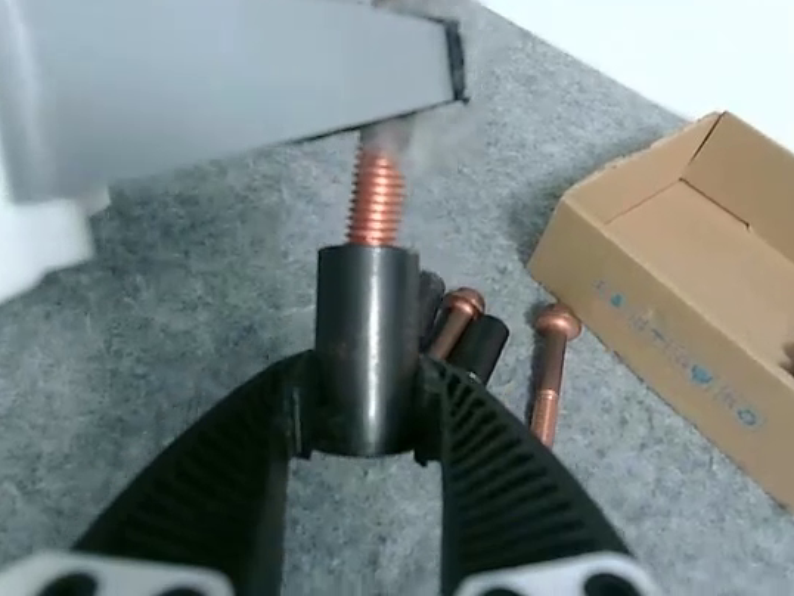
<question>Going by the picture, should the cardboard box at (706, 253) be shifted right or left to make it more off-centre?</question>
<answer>Right</answer>
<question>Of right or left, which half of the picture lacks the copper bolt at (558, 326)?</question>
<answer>Left</answer>
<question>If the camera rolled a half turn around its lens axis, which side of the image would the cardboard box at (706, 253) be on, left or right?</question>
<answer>Left</answer>
